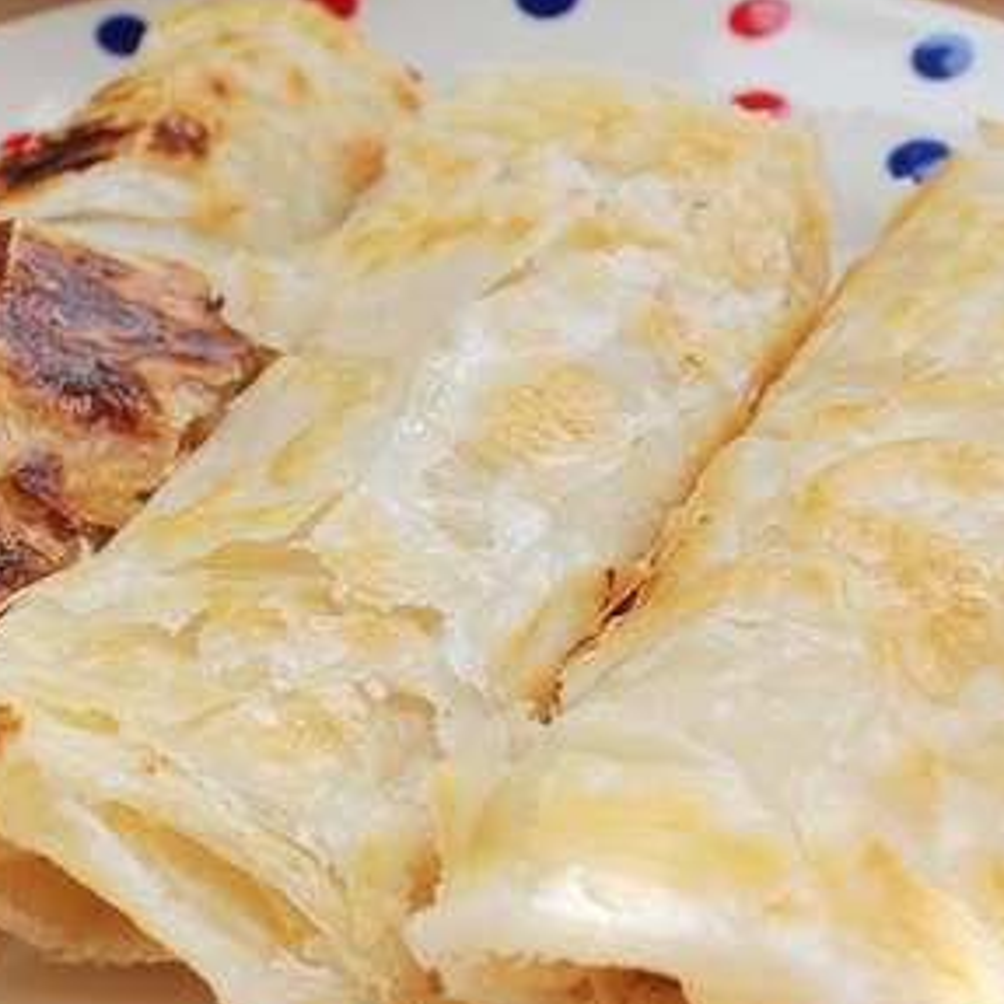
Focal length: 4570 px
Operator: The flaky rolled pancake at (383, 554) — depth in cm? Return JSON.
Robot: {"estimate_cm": 53.4}
